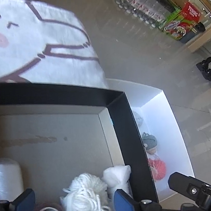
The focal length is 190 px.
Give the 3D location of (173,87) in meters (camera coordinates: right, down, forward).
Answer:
(0.371, -0.112, 1.018)

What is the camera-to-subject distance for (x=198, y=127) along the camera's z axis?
39.26 inches

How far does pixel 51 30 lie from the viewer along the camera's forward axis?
0.38 meters

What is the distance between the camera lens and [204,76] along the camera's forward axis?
5.164 ft

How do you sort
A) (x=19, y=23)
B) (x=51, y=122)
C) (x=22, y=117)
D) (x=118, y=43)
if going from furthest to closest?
(x=118, y=43)
(x=19, y=23)
(x=51, y=122)
(x=22, y=117)

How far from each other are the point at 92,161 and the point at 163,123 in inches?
16.19

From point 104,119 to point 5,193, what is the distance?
19.4 cm

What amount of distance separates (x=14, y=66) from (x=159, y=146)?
0.51 metres

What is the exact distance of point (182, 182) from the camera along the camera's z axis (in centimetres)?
17.3

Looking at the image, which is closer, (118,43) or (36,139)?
(36,139)

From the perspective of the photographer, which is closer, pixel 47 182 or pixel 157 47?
pixel 47 182

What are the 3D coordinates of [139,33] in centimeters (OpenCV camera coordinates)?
(22.4, -46.2, 115.2)

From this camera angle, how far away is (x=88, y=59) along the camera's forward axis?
391mm

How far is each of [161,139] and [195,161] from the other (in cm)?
33.7

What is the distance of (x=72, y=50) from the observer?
378 millimetres

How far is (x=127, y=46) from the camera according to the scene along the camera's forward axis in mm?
937

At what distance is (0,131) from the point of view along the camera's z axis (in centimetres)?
21.0
